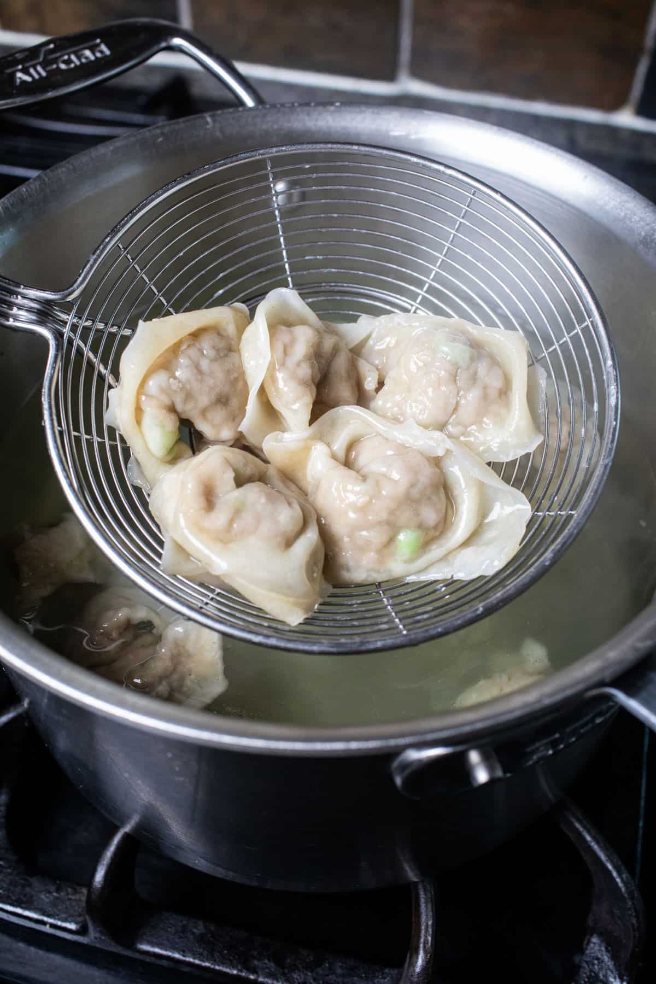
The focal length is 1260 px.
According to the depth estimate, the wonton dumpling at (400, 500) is 0.285 m from the camera.
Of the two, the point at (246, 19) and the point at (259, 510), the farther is the point at (246, 19).
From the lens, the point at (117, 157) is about 0.310 m away.
